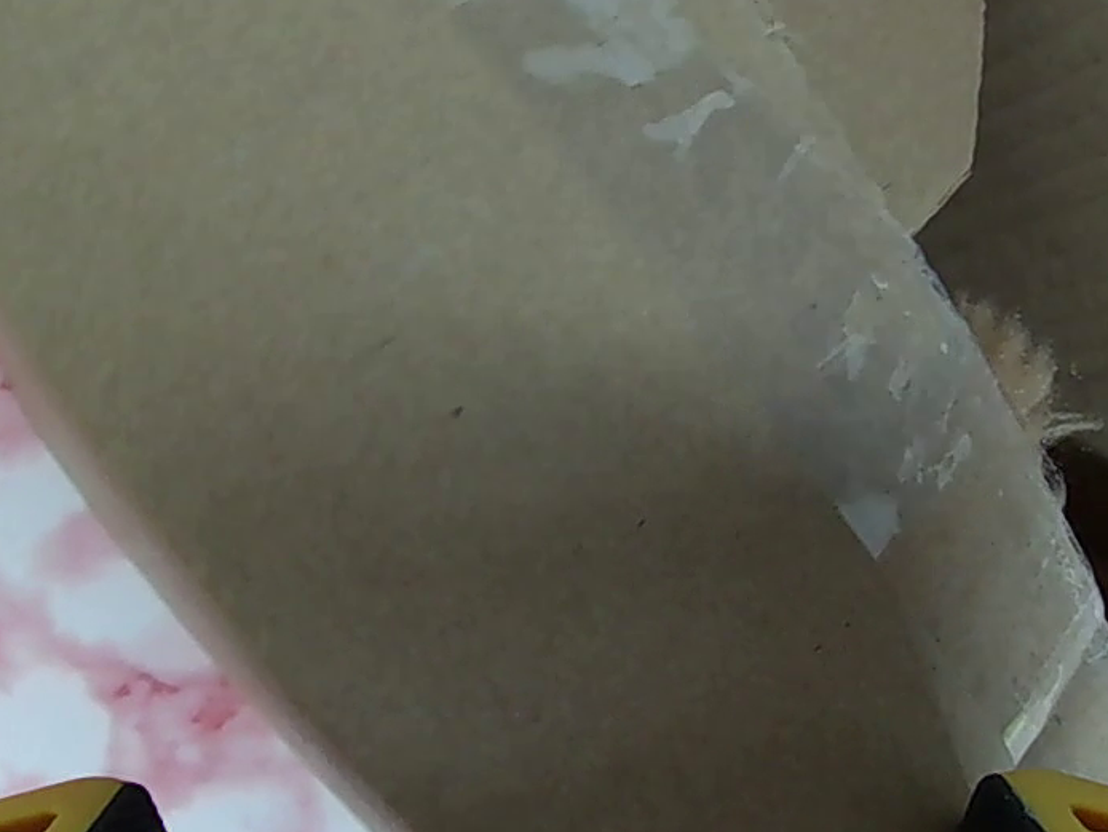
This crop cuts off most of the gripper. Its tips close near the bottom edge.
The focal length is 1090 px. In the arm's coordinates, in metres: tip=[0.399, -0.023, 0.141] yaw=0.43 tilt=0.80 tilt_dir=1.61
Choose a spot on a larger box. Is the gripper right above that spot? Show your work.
Larger box: at (430, 170)
Where the gripper would land: (498, 812)
Offset right in the image ≈ -0.013 m
Offset up in the image ≈ 0.052 m
Image right, in the arm's axes = (cos(yaw), sin(yaw)) = (cos(0.43), sin(0.43)) = (0.909, 0.417)
Image up, in the arm's axes = (-sin(yaw), cos(yaw)) = (-0.417, 0.909)
Move = offset right × image right + offset up × image up = -0.013 × (0.909, 0.417) + 0.052 × (-0.417, 0.909) = (-0.034, 0.042) m
Target = tip + move = (0.399, -0.023) + (-0.034, 0.042) = (0.365, 0.019) m
Length of the move = √((-0.034)² + 0.042²) = 0.054 m
Lined up (within 0.02 m)? 0.054 ≥ 0.02, so no
